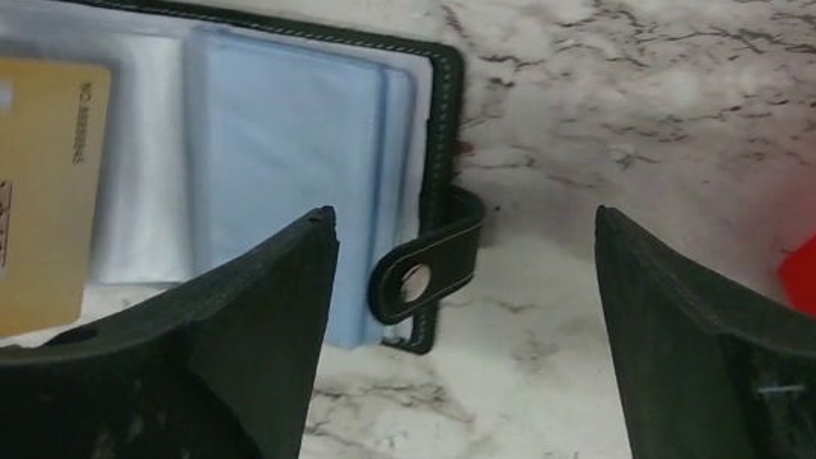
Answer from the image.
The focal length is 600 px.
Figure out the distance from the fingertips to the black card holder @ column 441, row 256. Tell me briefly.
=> Roughly 12 millimetres.
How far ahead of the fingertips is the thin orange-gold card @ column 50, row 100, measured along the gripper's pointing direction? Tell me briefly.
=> 34 millimetres along the approach axis.
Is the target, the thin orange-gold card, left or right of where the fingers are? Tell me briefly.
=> left
